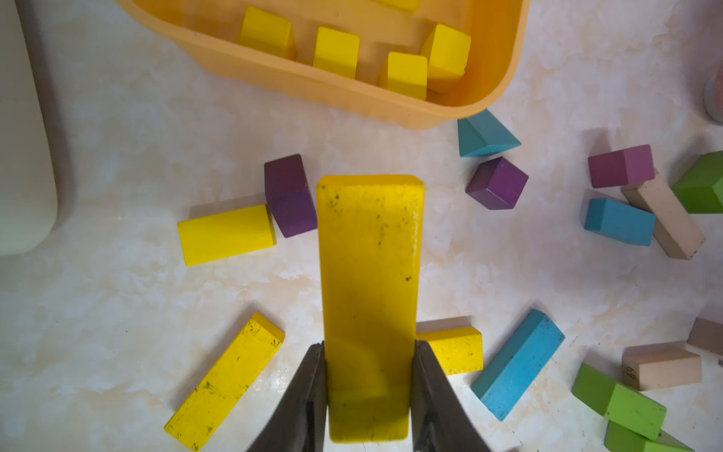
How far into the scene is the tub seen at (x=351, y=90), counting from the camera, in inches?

Somewhere near 5.7 in.

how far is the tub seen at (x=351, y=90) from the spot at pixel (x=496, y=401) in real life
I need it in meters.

Just about 0.254 m.

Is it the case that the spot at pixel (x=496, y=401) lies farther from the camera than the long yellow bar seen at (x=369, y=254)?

Yes

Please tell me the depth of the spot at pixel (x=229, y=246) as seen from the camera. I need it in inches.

Around 7.1 in.

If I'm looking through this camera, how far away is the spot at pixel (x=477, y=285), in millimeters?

227 mm from the camera.

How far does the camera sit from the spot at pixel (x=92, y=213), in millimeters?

The spot at pixel (x=92, y=213) sits about 179 mm away.

